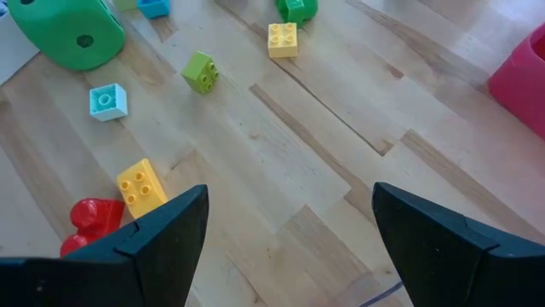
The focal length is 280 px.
In this picture, how far from the camera is the yellow brick located at (140, 185) (millimetres)?
Answer:
273
How far is point (147, 144) from where the picture was taken (millimetres)?
Answer:
307
Is point (427, 227) nearer to the camera than point (254, 141), or the other way round?
Answer:
point (427, 227)
What's the length of the vector from the yellow brick located at (140, 185) to point (427, 227) (millimetres)?
Answer:
262
how about point (20, 225), is it farther than 200 mm from the camera
Answer:
Yes
